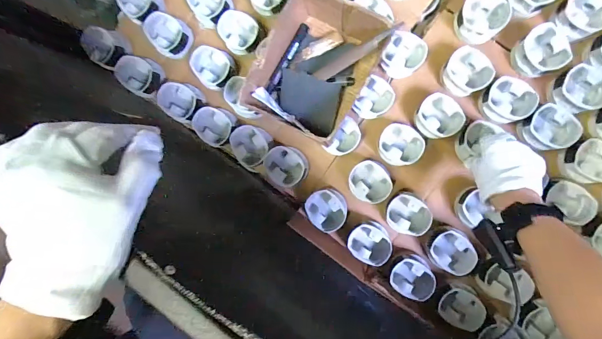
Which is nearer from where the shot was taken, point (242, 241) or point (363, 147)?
point (242, 241)

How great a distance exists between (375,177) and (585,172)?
34.3 cm

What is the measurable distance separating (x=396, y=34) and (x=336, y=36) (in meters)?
0.112

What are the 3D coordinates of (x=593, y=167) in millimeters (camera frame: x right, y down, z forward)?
(485, -4, 517)

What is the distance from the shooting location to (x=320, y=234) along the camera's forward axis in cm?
61.5

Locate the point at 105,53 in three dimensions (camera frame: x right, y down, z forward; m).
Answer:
(-0.396, -0.235, 0.656)

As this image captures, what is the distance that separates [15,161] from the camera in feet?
0.707

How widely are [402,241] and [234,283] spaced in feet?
1.045

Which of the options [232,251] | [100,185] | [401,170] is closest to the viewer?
[100,185]

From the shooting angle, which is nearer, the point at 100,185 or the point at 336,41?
the point at 100,185

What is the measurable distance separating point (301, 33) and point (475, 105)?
344 mm

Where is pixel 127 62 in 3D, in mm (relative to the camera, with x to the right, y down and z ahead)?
(-325, -201, 606)

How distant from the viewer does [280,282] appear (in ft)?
1.684

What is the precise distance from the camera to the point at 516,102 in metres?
0.547

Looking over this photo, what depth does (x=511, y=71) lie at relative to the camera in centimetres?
56.0

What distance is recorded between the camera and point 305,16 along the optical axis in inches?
21.88

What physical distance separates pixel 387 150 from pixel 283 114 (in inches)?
7.75

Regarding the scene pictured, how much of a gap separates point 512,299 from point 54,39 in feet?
3.080

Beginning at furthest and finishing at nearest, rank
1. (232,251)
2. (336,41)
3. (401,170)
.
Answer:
(401,170) → (336,41) → (232,251)

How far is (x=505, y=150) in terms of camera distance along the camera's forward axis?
0.453 metres

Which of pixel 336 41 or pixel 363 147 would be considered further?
pixel 363 147

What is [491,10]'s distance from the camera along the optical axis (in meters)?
0.539

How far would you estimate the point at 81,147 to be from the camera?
22.2 centimetres
